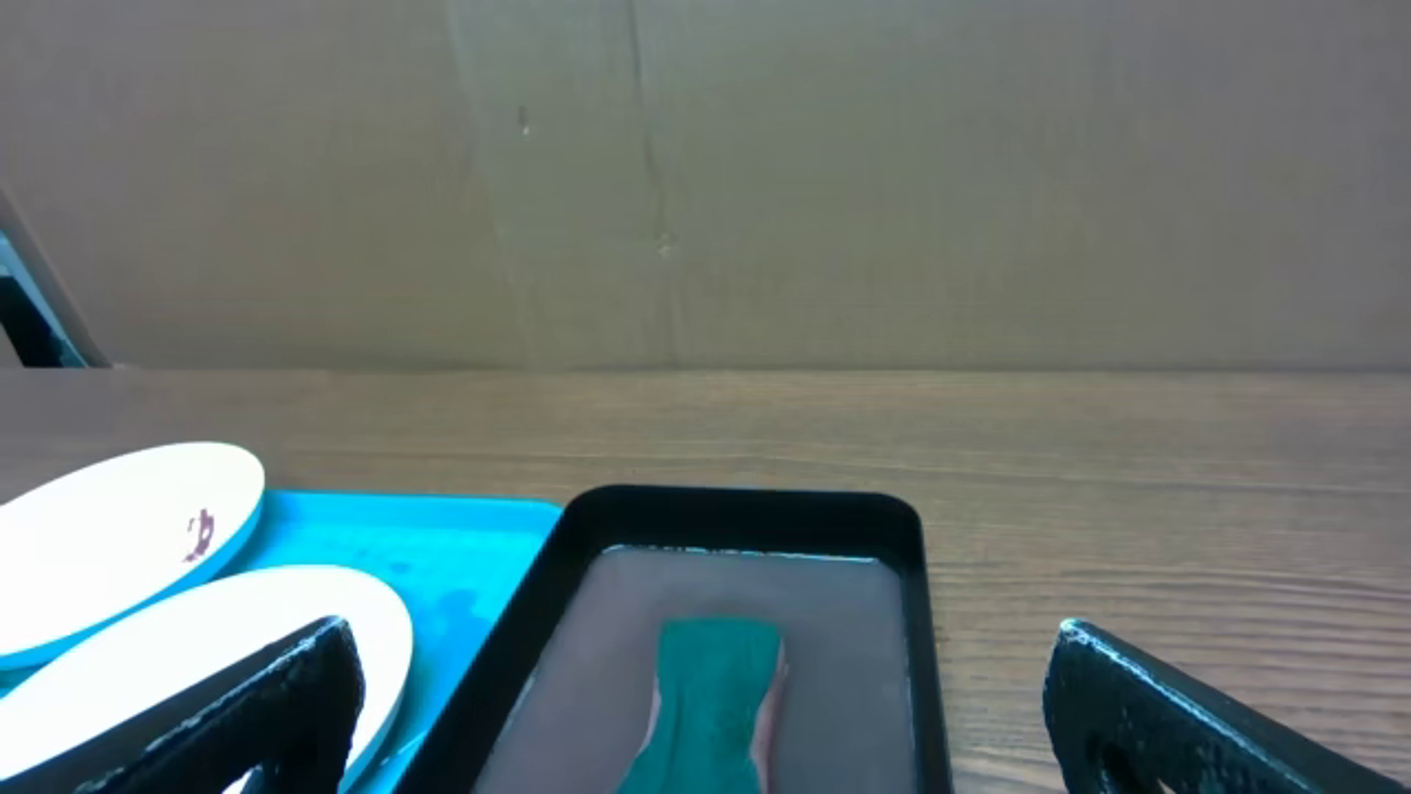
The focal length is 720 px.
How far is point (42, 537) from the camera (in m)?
0.453
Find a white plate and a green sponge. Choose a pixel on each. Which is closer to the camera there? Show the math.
White plate: pixel (173, 642), depth: about 36.1 cm
Green sponge: pixel (717, 651), depth: about 30.0 cm
Depths: 30.0 < 36.1
Answer: green sponge
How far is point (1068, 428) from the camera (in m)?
0.499
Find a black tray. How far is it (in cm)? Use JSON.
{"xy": [825, 526], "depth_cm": 38.5}
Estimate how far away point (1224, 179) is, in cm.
49.4
